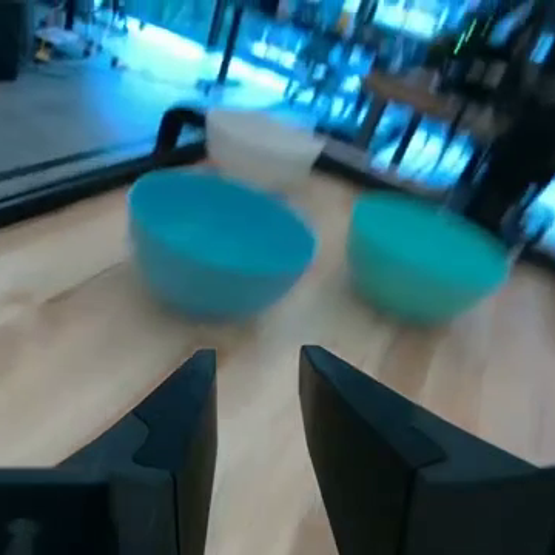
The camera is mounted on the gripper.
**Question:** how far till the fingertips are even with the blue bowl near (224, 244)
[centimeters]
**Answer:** About 33.9 cm.

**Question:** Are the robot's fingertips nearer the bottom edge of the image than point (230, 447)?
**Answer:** Nope.

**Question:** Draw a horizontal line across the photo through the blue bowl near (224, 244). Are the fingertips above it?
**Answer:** Nope.

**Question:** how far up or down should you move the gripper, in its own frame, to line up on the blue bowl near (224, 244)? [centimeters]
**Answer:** Down: 6.6 cm.

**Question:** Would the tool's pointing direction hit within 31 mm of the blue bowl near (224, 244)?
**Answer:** Nope.

